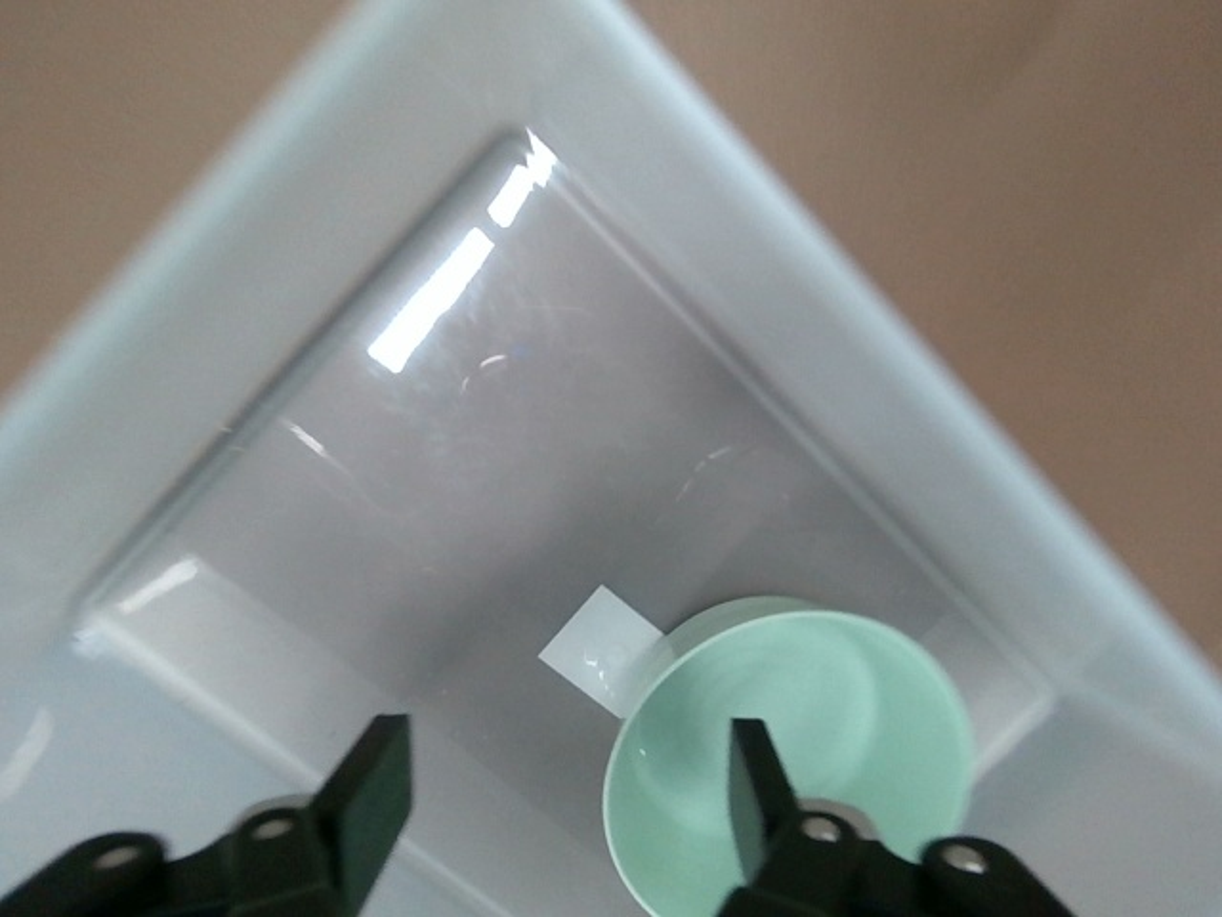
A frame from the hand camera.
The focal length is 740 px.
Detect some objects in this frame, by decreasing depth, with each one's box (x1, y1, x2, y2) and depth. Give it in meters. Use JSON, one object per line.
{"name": "mint green cup", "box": [603, 598, 974, 917], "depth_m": 0.266}
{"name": "clear plastic bin", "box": [0, 2, 1222, 917], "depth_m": 0.232}

